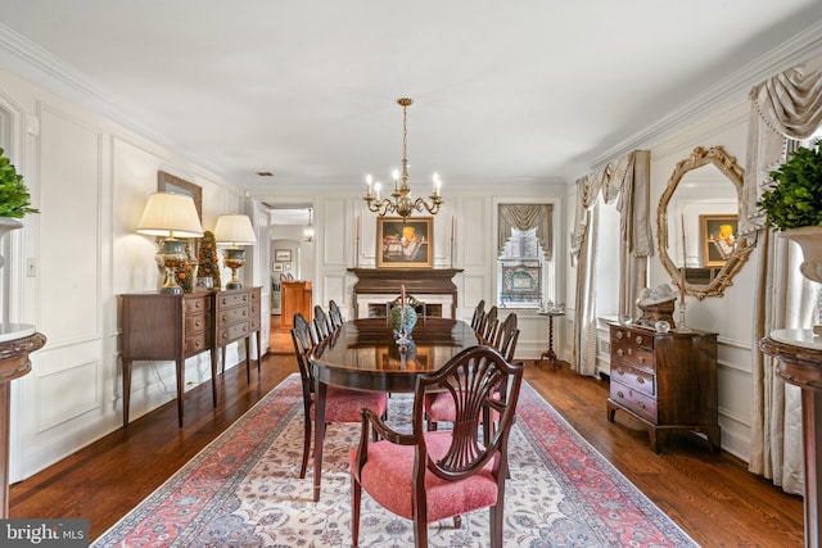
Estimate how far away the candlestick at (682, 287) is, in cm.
337.5
